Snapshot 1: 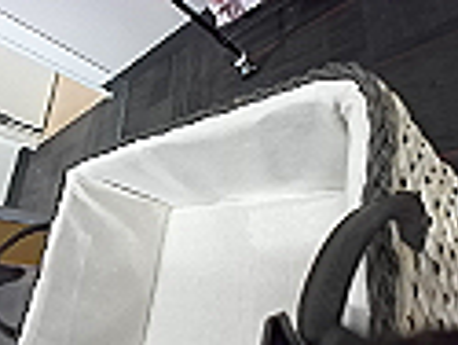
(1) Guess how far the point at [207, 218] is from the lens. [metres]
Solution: around 0.39 m
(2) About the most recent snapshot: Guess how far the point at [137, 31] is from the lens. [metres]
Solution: around 1.71 m
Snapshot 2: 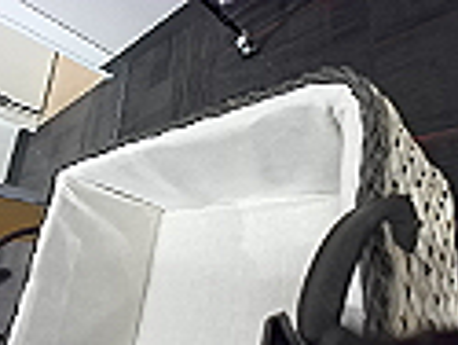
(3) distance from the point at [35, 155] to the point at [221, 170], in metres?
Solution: around 3.11 m
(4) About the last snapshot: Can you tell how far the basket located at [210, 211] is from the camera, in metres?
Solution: around 0.37 m
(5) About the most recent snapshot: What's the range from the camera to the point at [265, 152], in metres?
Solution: around 0.25 m
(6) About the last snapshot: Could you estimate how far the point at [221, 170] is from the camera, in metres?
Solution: around 0.30 m
